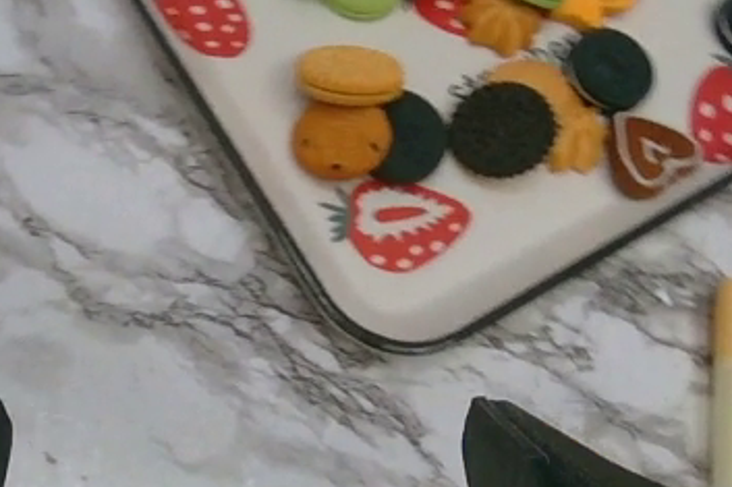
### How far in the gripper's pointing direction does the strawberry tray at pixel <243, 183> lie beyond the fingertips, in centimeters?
18.0 centimeters

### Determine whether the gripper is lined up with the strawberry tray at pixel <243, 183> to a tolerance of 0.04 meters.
No

